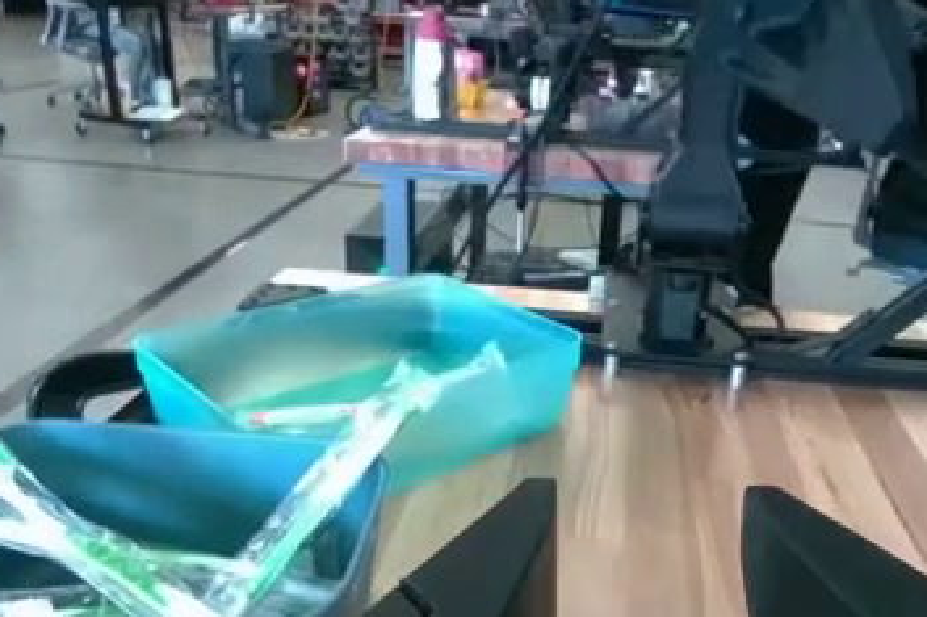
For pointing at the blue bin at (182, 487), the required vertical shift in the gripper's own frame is down.
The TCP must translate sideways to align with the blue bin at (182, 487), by 21 cm to the left.
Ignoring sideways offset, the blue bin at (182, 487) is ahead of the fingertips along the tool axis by 29 cm.
